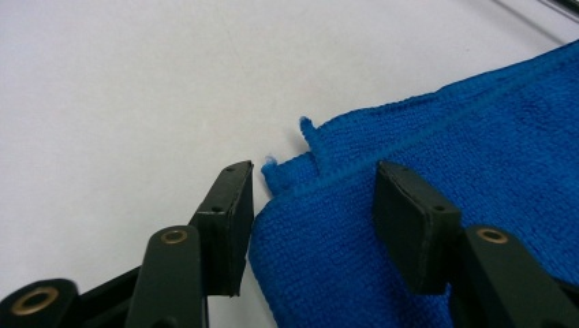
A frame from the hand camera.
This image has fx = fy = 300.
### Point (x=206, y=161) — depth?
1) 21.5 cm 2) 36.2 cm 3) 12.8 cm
3) 12.8 cm

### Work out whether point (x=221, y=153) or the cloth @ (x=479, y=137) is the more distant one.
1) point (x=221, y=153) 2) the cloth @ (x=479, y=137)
1) point (x=221, y=153)

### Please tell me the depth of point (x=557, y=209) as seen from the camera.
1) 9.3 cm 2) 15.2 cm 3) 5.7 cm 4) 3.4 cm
1) 9.3 cm

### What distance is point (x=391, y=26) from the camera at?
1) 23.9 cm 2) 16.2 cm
2) 16.2 cm

